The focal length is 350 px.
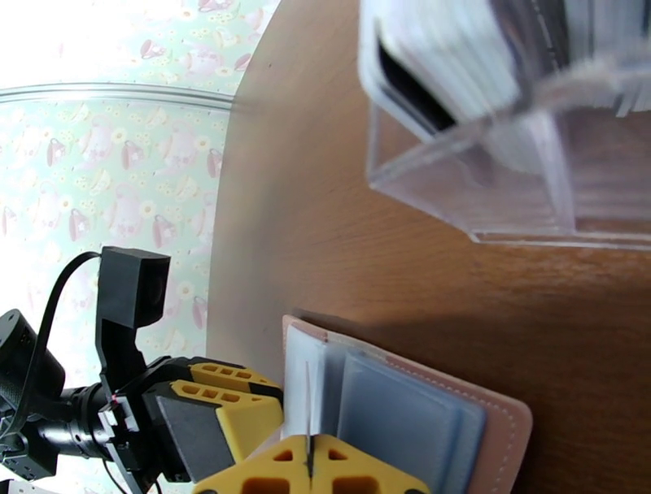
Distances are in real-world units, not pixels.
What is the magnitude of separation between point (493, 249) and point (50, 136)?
841 mm

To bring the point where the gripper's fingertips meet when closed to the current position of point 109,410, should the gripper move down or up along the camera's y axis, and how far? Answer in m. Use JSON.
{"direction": "down", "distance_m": 0.026}

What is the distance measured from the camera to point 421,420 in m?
0.087

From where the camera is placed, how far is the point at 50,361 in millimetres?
162

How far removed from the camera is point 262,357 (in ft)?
0.879

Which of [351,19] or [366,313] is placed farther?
[351,19]

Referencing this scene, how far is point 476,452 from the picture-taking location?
0.223 feet

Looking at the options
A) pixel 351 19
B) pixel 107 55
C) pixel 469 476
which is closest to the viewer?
pixel 469 476

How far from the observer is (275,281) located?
246 millimetres

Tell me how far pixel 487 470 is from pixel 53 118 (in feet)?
2.918

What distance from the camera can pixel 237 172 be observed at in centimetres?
44.7

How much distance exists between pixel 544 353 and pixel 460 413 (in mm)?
26

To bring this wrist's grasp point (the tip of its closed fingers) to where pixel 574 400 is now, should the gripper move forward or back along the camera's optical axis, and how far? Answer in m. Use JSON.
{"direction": "back", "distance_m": 0.037}

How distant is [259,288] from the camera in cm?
28.5

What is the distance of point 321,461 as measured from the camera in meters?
0.072

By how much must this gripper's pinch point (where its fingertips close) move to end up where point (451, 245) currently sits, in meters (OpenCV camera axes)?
(0.036, -0.056, 0.005)

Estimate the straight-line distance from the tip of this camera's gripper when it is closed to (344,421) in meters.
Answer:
0.036

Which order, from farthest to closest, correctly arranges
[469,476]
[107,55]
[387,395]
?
[107,55] > [387,395] > [469,476]

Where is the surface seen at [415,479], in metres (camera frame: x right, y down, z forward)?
(0.022, 0.048, 0.064)

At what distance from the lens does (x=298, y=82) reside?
23.9 cm

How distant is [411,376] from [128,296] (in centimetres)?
14.8

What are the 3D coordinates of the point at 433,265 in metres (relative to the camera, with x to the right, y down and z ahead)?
(0.035, -0.001, 0.101)

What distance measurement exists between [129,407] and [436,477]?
149 millimetres

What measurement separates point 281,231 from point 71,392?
0.197m

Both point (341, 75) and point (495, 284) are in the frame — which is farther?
point (341, 75)

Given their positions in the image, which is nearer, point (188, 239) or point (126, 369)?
point (126, 369)

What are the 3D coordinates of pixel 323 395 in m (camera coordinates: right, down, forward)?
(0.001, 0.052, 0.135)
